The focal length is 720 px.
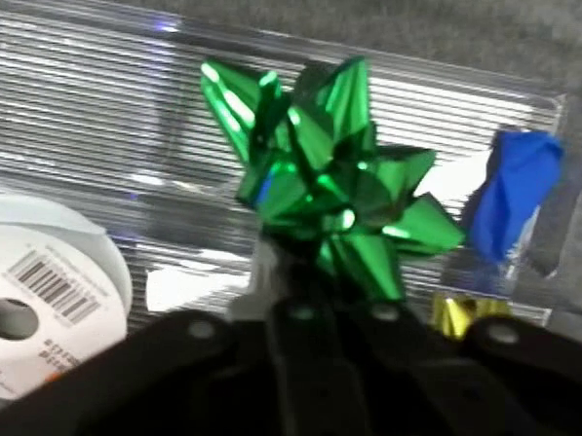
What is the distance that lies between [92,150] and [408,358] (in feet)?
0.694

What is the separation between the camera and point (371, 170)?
14.4 centimetres

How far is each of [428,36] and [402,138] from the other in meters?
0.043

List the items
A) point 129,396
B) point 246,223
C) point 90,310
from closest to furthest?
point 129,396
point 90,310
point 246,223

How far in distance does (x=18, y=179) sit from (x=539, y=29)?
0.226m

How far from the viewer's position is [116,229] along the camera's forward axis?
0.982 feet

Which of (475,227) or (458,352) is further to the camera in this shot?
(475,227)

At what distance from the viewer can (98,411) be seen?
0.315 ft

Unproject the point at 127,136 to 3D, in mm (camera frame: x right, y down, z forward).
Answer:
(-69, -34, 295)

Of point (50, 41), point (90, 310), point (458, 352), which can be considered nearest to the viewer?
point (458, 352)

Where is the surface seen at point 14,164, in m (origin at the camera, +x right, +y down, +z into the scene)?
(-0.116, -0.022, 0.288)

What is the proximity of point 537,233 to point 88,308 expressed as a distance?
20.5 cm

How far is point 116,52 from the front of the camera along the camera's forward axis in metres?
0.286

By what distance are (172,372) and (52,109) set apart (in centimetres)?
20.9

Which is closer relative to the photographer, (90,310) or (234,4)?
(90,310)

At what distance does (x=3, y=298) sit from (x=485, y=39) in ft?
0.718

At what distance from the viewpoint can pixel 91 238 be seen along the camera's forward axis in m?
0.234

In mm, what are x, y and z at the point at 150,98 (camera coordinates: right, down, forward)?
(-59, -50, 293)

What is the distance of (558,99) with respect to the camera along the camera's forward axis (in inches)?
12.74

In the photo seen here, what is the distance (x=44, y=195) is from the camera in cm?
29.3

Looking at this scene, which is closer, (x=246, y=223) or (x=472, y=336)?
(x=472, y=336)

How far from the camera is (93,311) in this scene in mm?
237

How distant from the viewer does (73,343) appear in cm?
24.2
